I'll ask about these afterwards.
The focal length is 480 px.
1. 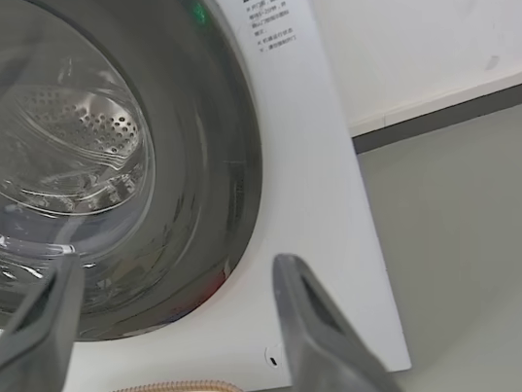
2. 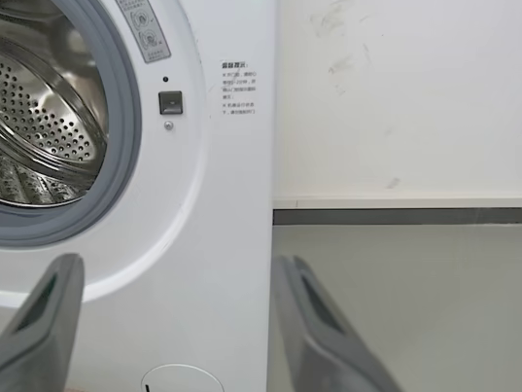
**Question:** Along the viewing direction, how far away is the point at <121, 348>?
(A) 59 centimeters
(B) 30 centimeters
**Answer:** (A) 59 centimeters

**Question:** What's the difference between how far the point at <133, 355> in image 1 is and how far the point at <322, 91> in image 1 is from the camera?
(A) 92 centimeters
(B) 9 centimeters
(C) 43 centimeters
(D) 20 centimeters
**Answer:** (D) 20 centimeters

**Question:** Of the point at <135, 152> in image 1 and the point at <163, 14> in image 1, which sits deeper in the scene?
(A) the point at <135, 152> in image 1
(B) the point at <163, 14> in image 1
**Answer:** (A) the point at <135, 152> in image 1

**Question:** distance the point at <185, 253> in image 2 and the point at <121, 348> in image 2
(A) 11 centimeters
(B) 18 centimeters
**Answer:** (B) 18 centimeters

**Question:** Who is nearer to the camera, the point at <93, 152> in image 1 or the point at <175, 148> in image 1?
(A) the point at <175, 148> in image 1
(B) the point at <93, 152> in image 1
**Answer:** (A) the point at <175, 148> in image 1

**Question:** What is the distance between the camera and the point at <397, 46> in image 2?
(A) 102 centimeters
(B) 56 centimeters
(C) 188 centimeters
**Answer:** (A) 102 centimeters

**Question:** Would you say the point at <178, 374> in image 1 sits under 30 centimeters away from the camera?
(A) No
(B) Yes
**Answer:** (A) No

